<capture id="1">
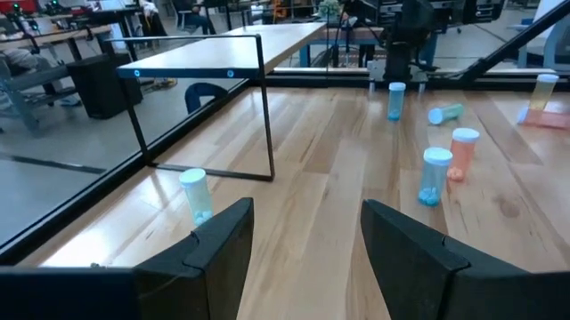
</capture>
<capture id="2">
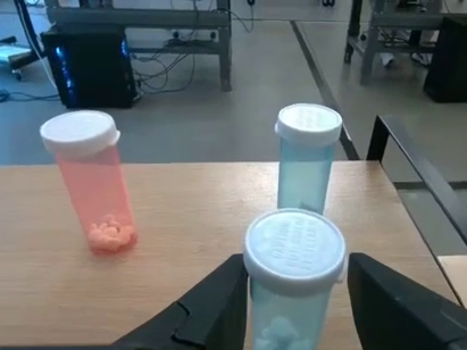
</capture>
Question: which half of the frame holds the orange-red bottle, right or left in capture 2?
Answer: left

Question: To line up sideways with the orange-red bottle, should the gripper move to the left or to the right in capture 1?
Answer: right

